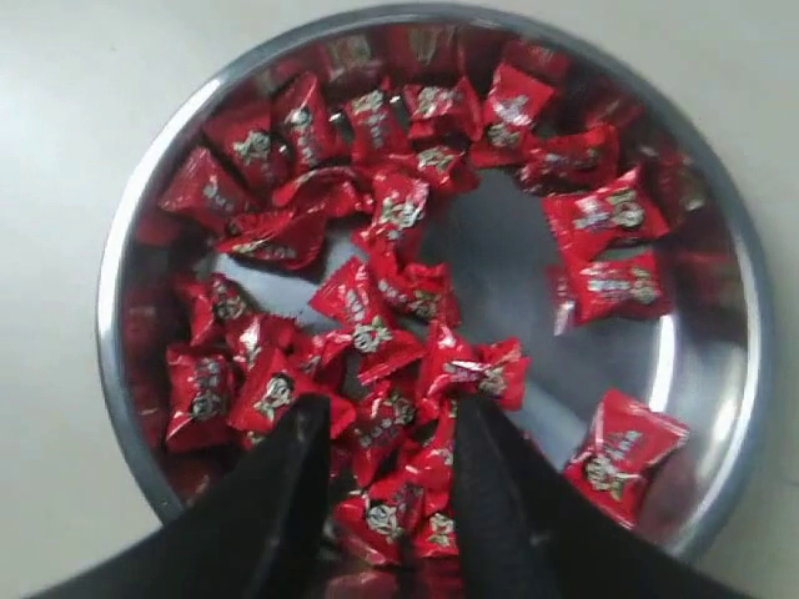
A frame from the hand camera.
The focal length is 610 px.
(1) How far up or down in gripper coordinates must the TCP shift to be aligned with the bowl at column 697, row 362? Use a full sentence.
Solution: The gripper's vertical error to the bowl at column 697, row 362, expressed in its own frame, is 0.039 m down.
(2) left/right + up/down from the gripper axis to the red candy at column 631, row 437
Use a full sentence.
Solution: To line the gripper up with the red candy at column 631, row 437 in its own frame, it should move 0.084 m to the right and 0.059 m down.
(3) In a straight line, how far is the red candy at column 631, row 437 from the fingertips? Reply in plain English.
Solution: Straight-line range from the fingertips to the red candy at column 631, row 437: 0.131 m.
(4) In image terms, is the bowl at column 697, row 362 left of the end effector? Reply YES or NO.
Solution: NO
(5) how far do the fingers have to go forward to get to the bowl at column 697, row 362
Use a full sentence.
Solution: The remaining forward travel before the fingers are even with the bowl at column 697, row 362 is 0.100 m.
